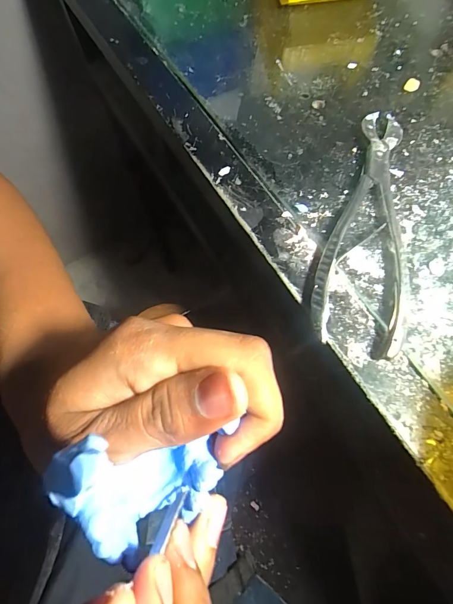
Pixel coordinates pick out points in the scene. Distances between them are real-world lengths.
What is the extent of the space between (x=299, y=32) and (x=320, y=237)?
0.23 meters

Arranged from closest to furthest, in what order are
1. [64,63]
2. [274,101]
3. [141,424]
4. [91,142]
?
[141,424] < [274,101] < [64,63] < [91,142]

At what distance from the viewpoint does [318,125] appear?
284mm

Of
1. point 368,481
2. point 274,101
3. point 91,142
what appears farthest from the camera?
point 91,142

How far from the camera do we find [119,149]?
722 millimetres

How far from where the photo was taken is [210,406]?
0.373 feet

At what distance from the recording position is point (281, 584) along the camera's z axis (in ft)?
1.41

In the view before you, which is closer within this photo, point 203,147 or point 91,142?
point 203,147

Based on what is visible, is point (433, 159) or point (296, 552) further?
point (296, 552)

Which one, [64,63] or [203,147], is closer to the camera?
[203,147]

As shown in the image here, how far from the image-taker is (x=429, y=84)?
0.976 ft

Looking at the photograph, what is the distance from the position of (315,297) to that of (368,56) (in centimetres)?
25.4

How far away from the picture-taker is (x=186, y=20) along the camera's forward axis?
34.2cm

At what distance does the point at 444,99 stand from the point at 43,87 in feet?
2.19

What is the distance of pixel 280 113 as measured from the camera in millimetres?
290

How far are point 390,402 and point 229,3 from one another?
1.314 feet

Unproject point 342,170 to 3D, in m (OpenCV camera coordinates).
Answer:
(0.089, -0.101, 0.266)

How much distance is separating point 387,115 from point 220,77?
0.15m

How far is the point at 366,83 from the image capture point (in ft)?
0.98

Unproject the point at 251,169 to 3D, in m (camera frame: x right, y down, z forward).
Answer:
(0.019, -0.104, 0.272)

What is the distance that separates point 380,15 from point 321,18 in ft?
0.18

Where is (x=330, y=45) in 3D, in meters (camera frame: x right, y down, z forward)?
(0.097, -0.241, 0.326)

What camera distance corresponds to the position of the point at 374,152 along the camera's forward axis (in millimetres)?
260
